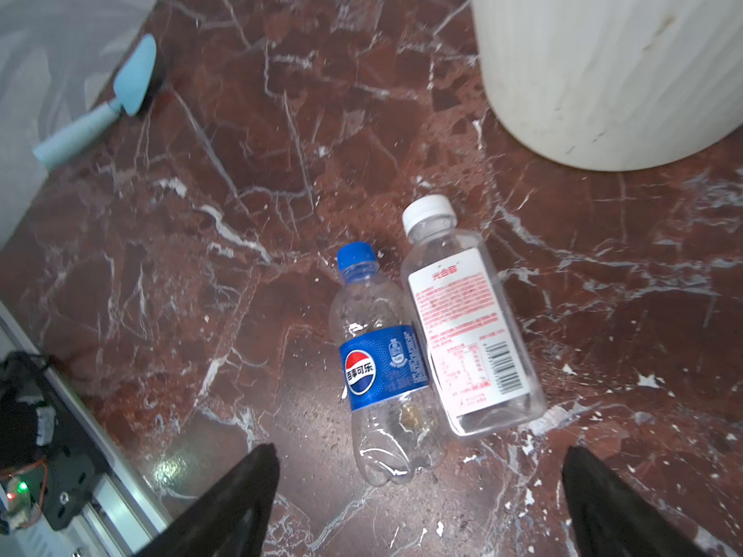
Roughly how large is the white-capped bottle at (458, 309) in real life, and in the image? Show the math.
True size ≈ 15.4 cm
Opposite edges: (418, 199), (503, 428)
Apparent size = √((503 − 418)² + (428 − 199)²) = 244 px
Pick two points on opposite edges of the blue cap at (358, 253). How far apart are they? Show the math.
True size ≈ 2.8 cm
Opposite edges: (337, 260), (372, 249)
Apparent size = √((372 − 337)² + (260 − 249)²) = 37 px
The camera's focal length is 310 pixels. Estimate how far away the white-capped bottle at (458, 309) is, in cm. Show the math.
Depth = focal length × true size / apparent size = 310 × 15.4 / 244 = 19.6 cm
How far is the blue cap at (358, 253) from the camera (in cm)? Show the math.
Depth = focal length × true size / apparent size = 310 × 2.8 / 37 = 23.5 cm
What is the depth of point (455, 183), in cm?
27.4
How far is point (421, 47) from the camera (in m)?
0.309
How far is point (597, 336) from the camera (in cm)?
22.5
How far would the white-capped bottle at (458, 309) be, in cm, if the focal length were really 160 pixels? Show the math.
Depth = focal length × true size / apparent size = 160 × 15.4 / 244 = 10.1 cm
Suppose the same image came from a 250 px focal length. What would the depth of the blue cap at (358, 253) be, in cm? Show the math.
Depth = focal length × true size / apparent size = 250 × 2.8 / 37 = 18.9 cm
